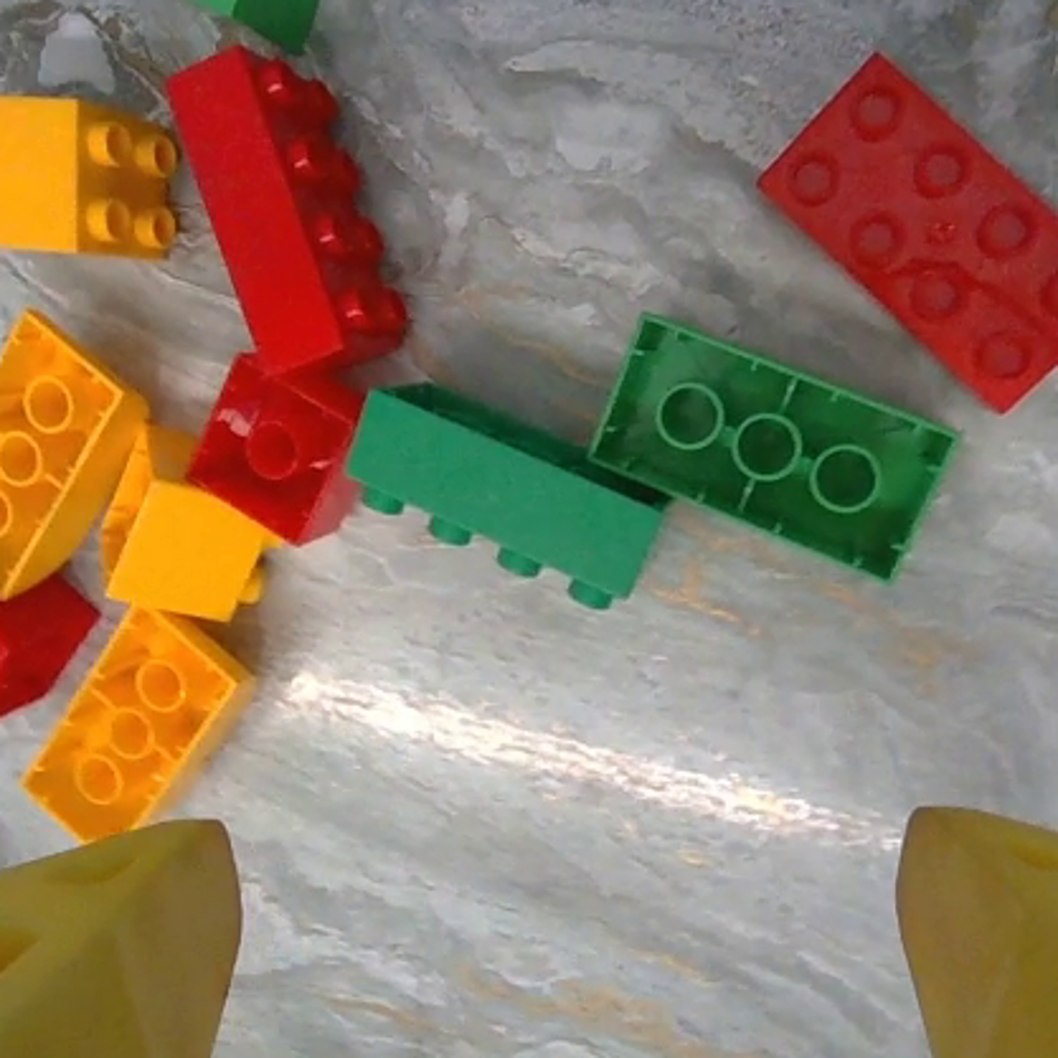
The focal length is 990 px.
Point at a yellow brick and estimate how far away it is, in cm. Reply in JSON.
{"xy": [163, 696], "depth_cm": 23.5}
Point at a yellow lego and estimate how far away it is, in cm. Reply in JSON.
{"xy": [29, 171], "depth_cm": 20.9}
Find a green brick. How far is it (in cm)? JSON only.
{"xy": [716, 424], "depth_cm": 19.2}
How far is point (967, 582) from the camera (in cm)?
20.6
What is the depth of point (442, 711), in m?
0.239
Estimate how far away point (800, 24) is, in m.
0.198
